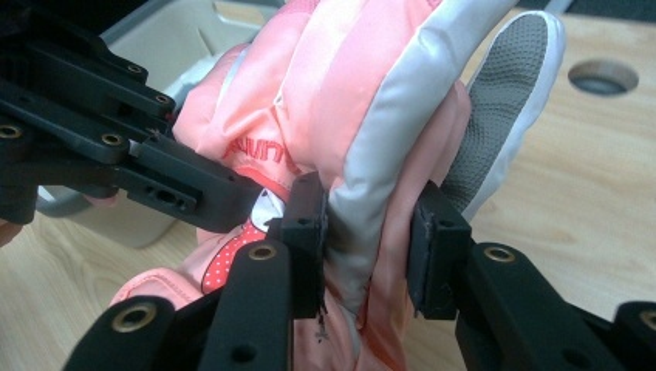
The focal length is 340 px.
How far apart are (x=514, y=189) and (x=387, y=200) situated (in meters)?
0.204

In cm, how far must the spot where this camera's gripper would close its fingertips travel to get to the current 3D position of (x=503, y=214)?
17.5

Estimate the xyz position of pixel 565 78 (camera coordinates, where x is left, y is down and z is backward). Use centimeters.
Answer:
(-21.4, -9.6, -30.0)

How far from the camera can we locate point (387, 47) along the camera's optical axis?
0.247 ft

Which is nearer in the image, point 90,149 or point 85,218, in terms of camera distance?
point 90,149

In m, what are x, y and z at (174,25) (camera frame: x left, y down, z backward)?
(0.187, -0.195, -0.407)

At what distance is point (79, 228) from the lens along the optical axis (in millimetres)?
327

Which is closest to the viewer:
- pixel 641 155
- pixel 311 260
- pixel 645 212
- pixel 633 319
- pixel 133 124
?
pixel 633 319

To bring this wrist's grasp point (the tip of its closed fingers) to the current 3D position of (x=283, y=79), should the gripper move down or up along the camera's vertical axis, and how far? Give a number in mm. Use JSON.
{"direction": "up", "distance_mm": 39}

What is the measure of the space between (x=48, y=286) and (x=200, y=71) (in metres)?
0.286

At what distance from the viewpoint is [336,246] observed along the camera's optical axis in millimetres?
93

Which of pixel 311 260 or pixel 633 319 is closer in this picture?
pixel 633 319

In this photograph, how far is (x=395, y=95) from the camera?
0.074m

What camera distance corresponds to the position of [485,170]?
12.3 cm

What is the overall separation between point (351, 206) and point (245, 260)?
3.0 cm

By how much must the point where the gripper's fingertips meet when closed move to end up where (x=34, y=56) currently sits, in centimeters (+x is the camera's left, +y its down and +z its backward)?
(11.0, -5.1, -0.3)

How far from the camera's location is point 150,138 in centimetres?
10.8

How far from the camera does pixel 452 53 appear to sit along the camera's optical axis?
7.7cm

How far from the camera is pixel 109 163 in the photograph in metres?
0.096

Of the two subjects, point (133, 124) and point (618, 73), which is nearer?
point (133, 124)

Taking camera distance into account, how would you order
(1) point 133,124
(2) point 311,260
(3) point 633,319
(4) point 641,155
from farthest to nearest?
1. (4) point 641,155
2. (1) point 133,124
3. (2) point 311,260
4. (3) point 633,319

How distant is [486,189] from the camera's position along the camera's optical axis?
12.6cm

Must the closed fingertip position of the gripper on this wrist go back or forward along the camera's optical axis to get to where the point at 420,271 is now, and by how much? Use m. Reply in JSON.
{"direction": "back", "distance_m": 0.031}

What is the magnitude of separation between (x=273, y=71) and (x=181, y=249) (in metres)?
0.226

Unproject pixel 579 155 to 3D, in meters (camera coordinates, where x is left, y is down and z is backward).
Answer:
(-0.192, -0.023, -0.254)

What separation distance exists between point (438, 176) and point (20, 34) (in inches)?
5.92

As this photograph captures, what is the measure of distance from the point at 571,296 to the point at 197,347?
0.740 feet
